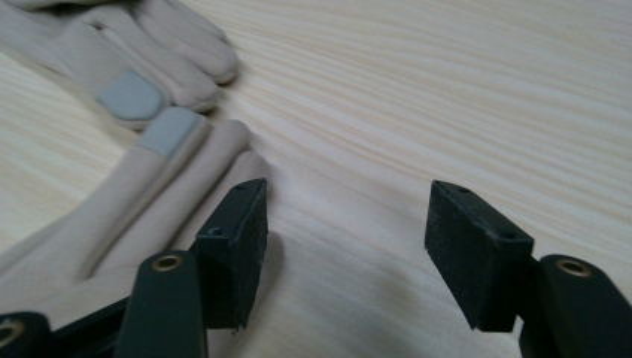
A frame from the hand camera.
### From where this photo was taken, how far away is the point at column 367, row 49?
I'd say 19.0 centimeters.

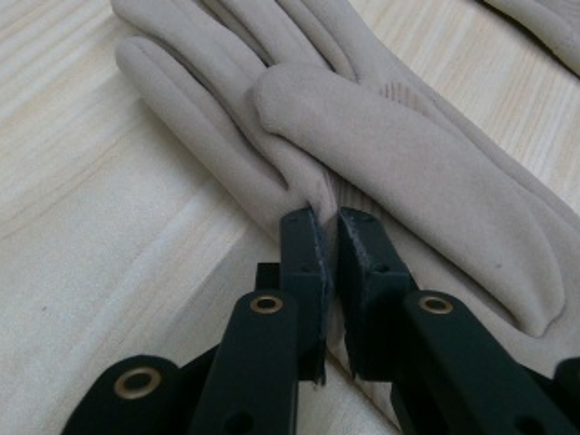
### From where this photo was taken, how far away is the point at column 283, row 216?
I'd say 9.5 centimeters.

